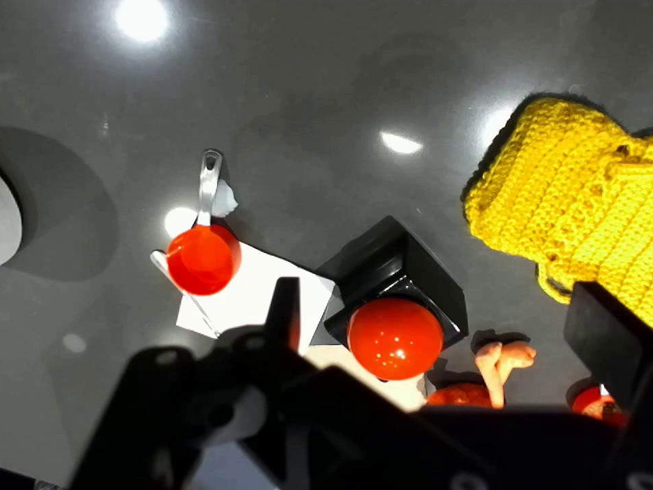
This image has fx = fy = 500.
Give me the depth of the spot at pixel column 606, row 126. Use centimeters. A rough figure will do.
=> The distance between the lens and the spot at pixel column 606, row 126 is 40 cm.
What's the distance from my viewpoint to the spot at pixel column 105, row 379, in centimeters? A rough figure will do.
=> The spot at pixel column 105, row 379 lies at roughly 68 cm from the camera.
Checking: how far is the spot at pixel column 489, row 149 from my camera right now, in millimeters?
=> Seen from the camera, the spot at pixel column 489, row 149 lies at a depth of 448 mm.
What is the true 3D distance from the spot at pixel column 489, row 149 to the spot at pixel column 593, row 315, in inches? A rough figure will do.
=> The actual distance between the spot at pixel column 489, row 149 and the spot at pixel column 593, row 315 is close to 13 in.
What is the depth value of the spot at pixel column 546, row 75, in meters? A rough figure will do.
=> The spot at pixel column 546, row 75 has a depth from the camera of 0.41 m.
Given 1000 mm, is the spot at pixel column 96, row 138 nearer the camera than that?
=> Yes.
